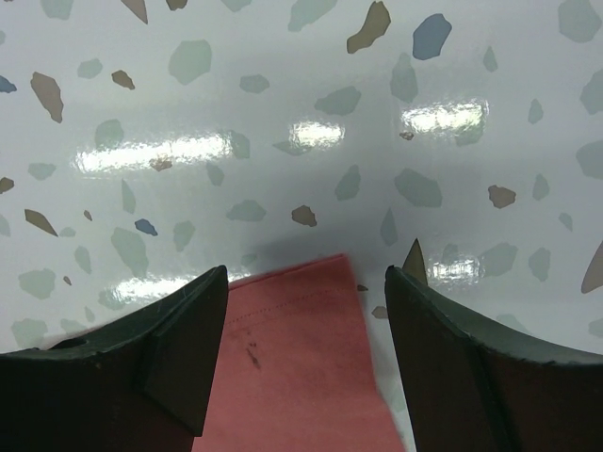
- Camera distance of the point at <42, 225>?
- Approx. 6.9 inches
- What's the distance from my viewpoint to the point at <110, 35>?
- Approx. 5.8 inches
- does the camera sit more than 10 inches from the point at <528, 78>
- No
- Guess how far the point at <81, 23> is from the lens.
- Approx. 5.8 inches
- The point at <411, 384> or the point at <254, 247>: which one is nearer the camera?
- The point at <411, 384>
- depth from camera for the point at <337, 256>
- Approx. 6.3 inches
